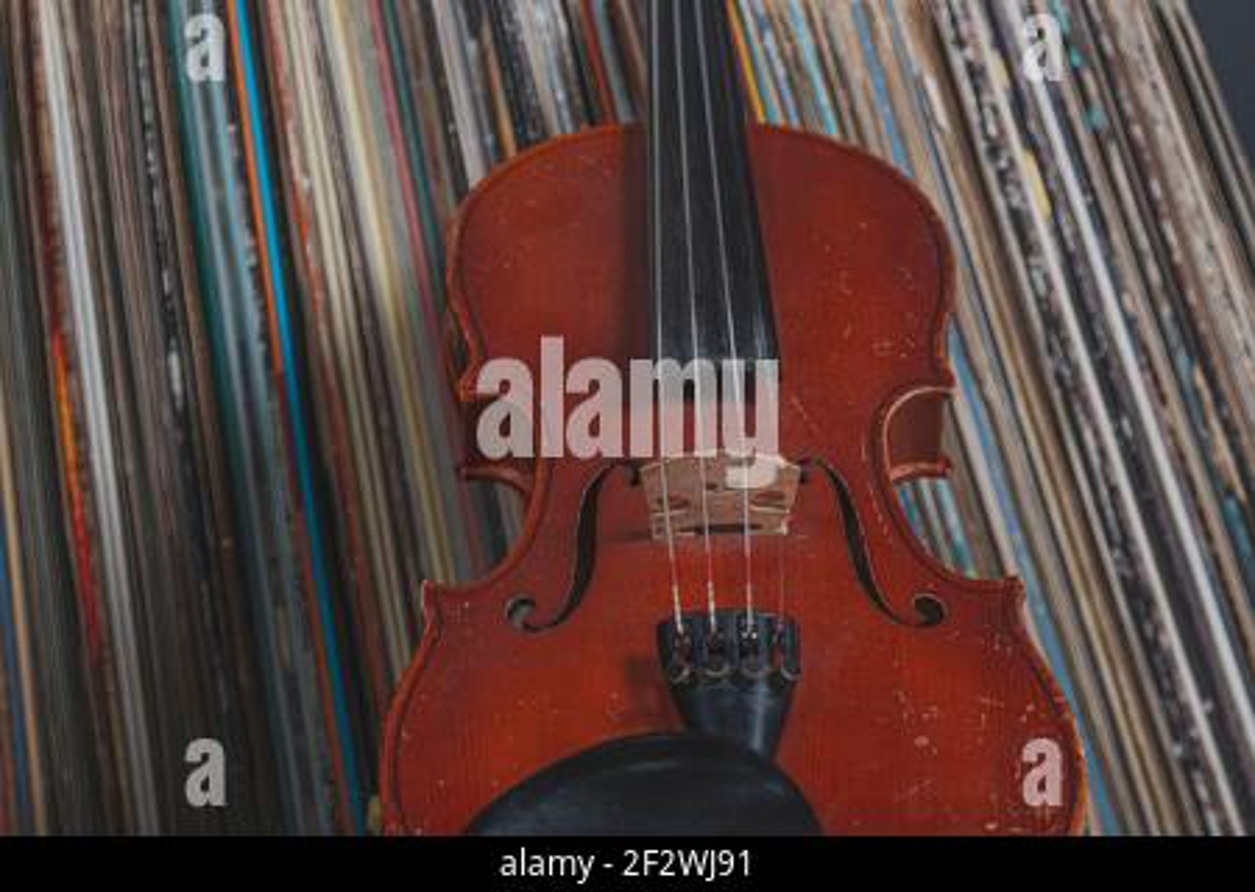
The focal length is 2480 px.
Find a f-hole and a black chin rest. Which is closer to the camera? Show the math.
F-hole: pixel (581, 561), depth ~ 74.2 cm
Black chin rest: pixel (653, 793), depth ~ 66.0 cm
Comparison: 66.0 < 74.2
Closer: black chin rest
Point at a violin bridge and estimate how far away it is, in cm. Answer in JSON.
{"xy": [720, 494], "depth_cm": 75.2}
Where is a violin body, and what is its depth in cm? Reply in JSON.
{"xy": [829, 570], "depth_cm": 73.6}
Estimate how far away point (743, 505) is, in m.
0.747
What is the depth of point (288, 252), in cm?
96.0
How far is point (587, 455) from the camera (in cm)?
77.1
